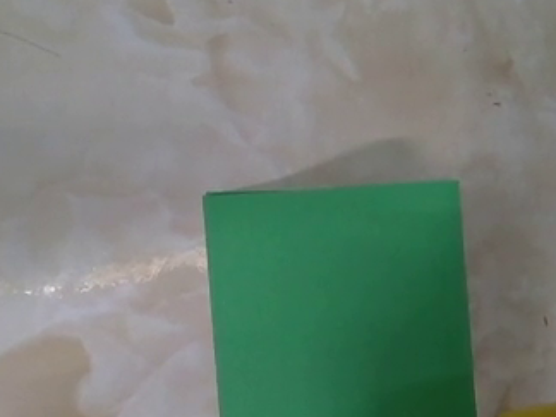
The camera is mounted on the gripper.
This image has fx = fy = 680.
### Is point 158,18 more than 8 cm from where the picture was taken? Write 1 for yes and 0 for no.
1

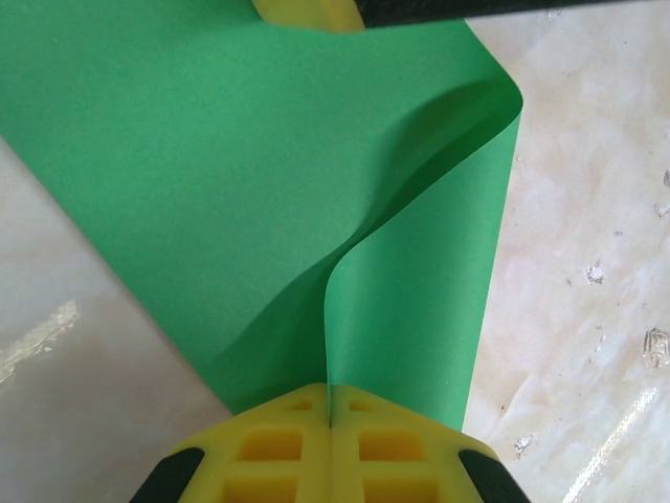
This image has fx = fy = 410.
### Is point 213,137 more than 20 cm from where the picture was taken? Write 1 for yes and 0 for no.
0

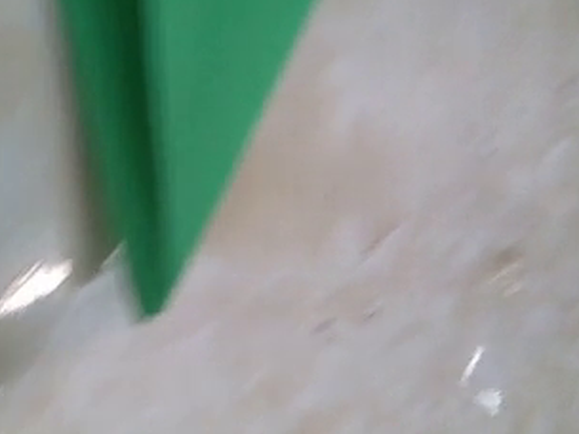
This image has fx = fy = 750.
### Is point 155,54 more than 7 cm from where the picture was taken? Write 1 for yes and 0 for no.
1

